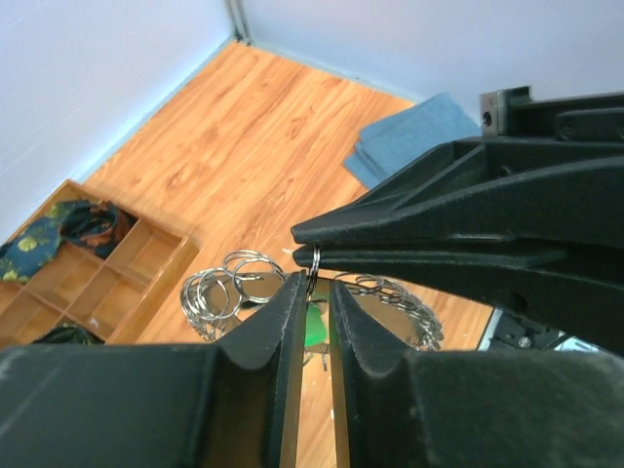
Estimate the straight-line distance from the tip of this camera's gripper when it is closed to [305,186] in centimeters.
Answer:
50.5

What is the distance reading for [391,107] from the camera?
0.716 meters

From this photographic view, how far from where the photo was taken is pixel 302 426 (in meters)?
0.470

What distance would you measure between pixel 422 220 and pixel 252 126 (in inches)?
25.86

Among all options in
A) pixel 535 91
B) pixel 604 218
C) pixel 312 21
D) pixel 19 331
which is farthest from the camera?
pixel 312 21

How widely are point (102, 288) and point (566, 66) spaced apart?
78.2 cm

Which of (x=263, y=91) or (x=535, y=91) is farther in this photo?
(x=263, y=91)

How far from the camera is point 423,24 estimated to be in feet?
2.137

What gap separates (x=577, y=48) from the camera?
55.5cm

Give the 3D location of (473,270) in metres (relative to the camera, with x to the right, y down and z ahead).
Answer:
(0.046, 0.010, 0.113)

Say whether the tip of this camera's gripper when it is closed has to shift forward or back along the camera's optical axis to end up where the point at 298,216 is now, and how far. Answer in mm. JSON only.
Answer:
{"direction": "forward", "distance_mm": 467}

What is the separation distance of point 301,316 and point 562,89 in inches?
27.17

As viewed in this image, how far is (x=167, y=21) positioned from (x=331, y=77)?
1.095 ft

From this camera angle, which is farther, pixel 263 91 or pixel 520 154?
pixel 263 91

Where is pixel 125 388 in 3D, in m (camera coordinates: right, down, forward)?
(-0.017, 0.013, 0.032)

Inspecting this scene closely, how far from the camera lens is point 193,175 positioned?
675 millimetres

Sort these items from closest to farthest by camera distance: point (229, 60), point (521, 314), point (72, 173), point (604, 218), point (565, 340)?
1. point (604, 218)
2. point (521, 314)
3. point (565, 340)
4. point (72, 173)
5. point (229, 60)

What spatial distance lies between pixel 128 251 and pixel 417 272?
557 mm

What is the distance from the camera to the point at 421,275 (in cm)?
12.3

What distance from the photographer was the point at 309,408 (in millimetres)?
479

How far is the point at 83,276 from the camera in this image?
1.930 ft

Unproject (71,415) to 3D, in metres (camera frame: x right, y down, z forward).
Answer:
(-0.020, 0.015, 0.031)

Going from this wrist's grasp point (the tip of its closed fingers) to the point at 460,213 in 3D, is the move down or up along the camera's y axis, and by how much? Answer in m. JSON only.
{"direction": "up", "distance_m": 0.026}

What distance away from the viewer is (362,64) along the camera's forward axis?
790 millimetres

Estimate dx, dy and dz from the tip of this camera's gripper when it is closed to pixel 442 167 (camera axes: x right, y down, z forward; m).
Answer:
(0.052, -0.048, 0.009)

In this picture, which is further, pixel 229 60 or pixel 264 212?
pixel 229 60

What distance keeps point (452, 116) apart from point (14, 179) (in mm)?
741
